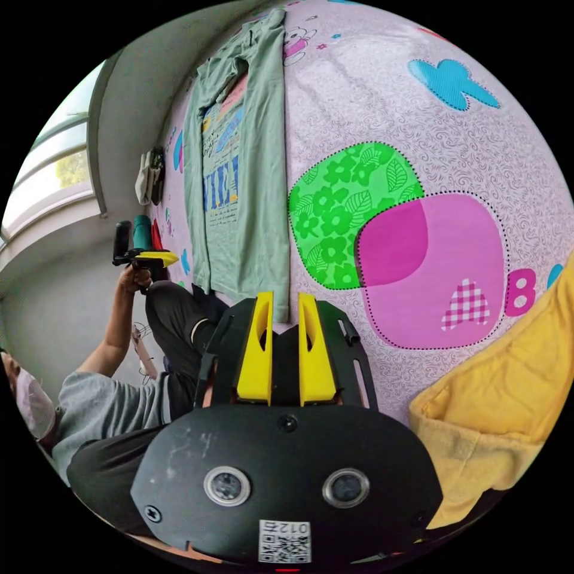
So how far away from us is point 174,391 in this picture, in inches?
13.2 inches.

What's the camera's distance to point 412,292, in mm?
127 millimeters.

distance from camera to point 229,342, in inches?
3.1 inches.

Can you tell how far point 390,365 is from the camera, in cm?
15.8 centimeters.

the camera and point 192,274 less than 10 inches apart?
No.

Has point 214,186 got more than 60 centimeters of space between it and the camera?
No.

